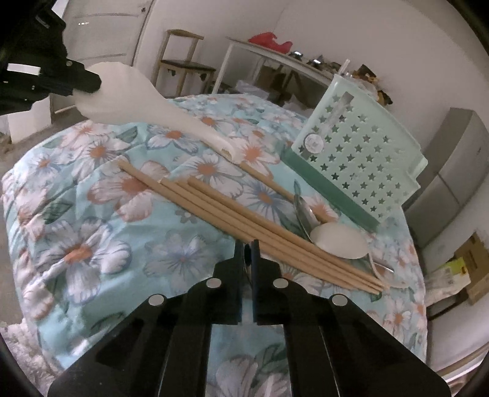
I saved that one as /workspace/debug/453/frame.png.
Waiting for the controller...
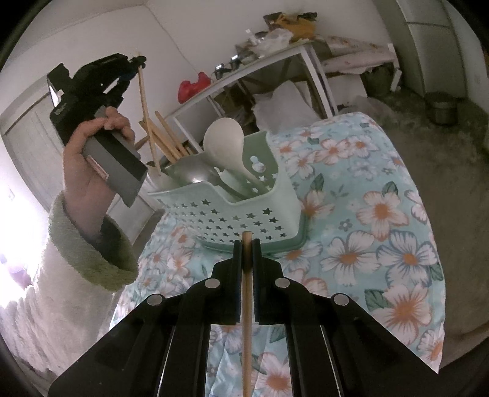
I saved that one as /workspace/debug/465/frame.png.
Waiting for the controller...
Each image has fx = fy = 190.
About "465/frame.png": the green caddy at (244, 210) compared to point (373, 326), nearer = point (373, 326)
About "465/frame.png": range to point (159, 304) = 62 mm
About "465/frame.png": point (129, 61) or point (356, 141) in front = point (129, 61)
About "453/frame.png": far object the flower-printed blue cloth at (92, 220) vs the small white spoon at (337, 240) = the small white spoon
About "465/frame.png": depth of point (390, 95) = 1214 mm
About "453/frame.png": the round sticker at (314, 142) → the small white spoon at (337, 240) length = 127 mm
